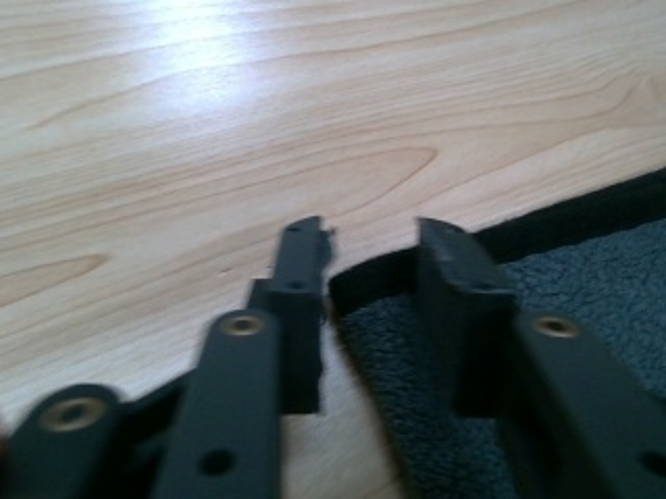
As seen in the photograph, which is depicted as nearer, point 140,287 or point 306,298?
point 306,298

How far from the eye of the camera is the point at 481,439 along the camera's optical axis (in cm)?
8.6

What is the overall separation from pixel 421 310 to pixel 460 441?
2.6 cm

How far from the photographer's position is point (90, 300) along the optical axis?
10.4 cm

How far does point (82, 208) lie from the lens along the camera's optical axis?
115 mm

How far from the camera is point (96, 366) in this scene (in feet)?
0.320

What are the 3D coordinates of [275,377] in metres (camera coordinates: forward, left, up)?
(0.061, 0.008, -0.017)

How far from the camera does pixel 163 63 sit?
143 mm

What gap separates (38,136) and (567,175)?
16.0cm

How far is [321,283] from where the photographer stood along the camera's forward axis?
79 millimetres

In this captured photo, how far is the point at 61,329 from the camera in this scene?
0.100 m

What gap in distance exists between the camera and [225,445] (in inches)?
1.95

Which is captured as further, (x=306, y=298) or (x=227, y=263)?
(x=227, y=263)

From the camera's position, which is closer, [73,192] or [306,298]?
[306,298]

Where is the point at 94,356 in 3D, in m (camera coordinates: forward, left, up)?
(0.098, 0.053, -0.024)

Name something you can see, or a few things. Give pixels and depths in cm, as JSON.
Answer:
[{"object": "towel", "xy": [612, 281], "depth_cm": 11.4}]

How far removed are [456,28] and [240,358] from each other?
16.3 centimetres

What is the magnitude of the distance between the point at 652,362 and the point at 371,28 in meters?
0.138
